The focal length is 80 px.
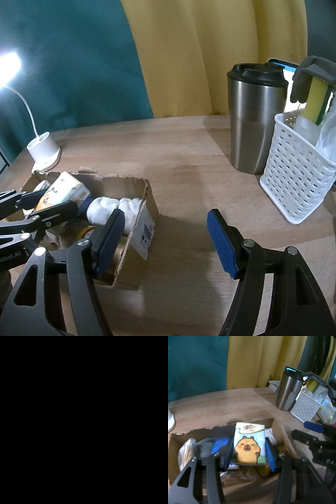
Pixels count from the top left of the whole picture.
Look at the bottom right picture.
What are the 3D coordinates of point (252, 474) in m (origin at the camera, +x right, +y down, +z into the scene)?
(0.001, 0.101, 0.122)

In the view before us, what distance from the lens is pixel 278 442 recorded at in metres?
0.171

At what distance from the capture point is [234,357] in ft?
0.813

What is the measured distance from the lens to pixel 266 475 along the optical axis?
11.7 centimetres

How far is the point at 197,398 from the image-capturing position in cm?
30.7

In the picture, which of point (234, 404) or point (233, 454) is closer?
point (233, 454)

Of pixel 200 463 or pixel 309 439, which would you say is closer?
pixel 200 463

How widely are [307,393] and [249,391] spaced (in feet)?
0.913

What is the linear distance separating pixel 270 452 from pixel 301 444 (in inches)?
8.04

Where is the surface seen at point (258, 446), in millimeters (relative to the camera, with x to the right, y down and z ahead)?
(9, 35, 100)

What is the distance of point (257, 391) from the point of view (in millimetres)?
407

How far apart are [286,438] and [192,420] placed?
29.2 cm

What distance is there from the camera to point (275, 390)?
413 mm

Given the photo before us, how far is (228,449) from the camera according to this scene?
8.4 centimetres

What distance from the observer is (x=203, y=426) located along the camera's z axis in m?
0.216

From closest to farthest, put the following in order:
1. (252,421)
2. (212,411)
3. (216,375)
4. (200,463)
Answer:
(200,463) < (252,421) < (212,411) < (216,375)

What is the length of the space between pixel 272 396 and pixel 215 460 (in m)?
0.393
